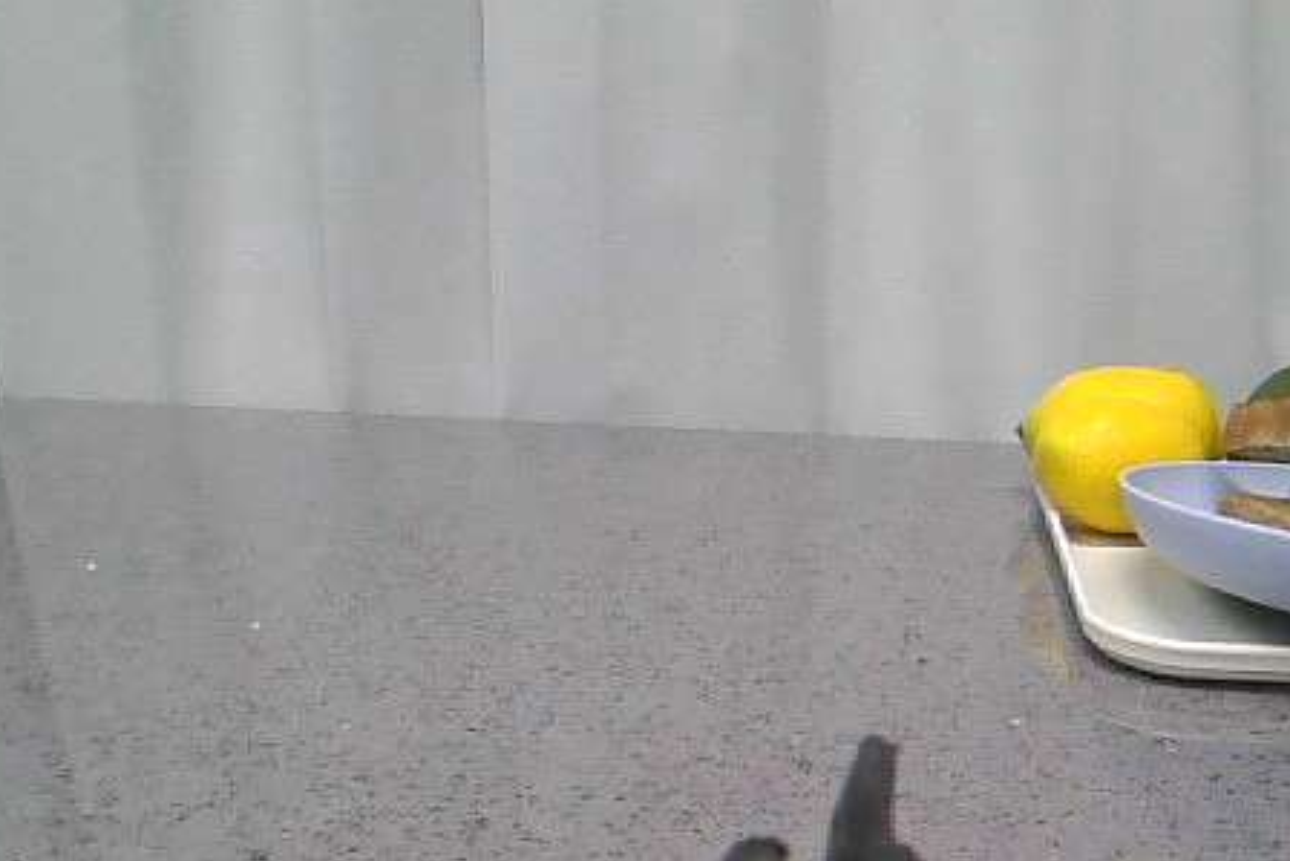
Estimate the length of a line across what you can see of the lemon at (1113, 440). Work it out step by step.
Actual span ~ 5.8 cm
Edges: (1052, 502), (1150, 404)
Span in the image = sqrt((1150 - 1052)**2 + (502 - 404)**2) = 139 px
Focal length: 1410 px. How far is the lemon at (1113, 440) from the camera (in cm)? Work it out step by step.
Depth = focal length * actual span / span in the image = 1410 * 5.8 / 139 = 58.8 cm
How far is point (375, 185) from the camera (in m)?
0.746
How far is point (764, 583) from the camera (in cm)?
53.4
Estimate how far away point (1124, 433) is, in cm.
57.4
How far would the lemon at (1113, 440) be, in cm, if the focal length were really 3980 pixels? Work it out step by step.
Depth = focal length * actual span / span in the image = 3980 * 5.8 / 139 = 166.1 cm
